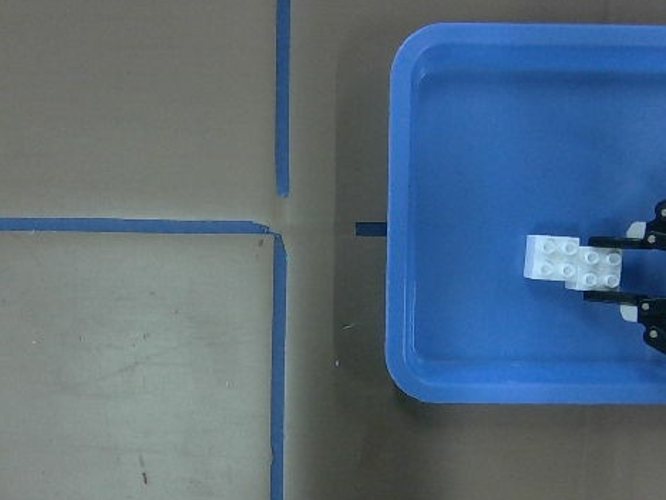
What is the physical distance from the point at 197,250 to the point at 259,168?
7.7cm

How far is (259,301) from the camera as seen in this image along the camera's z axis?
0.498 metres

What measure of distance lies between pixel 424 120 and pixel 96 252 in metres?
0.265

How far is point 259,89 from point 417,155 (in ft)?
0.417

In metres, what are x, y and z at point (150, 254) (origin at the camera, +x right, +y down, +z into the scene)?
(-0.138, 0.003, 0.492)

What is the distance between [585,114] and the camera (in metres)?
0.504

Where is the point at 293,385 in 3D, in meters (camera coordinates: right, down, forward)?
(-0.030, 0.104, 0.502)

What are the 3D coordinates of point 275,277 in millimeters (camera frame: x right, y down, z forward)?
(-44, 21, 498)

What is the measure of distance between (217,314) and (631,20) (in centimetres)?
37.6

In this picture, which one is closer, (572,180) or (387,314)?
(387,314)

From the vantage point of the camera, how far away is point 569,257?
0.488 m

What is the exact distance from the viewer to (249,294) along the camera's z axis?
49.7cm

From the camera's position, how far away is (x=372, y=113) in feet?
1.628

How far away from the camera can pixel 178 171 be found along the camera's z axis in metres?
0.491

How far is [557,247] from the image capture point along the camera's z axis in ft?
1.600

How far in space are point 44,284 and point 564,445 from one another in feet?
1.370

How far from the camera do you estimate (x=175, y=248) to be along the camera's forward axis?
49.3cm

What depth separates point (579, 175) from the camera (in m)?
0.506

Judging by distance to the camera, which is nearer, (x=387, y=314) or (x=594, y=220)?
(x=387, y=314)

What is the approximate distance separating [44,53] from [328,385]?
12.79 inches

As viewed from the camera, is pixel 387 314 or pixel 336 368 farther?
pixel 336 368
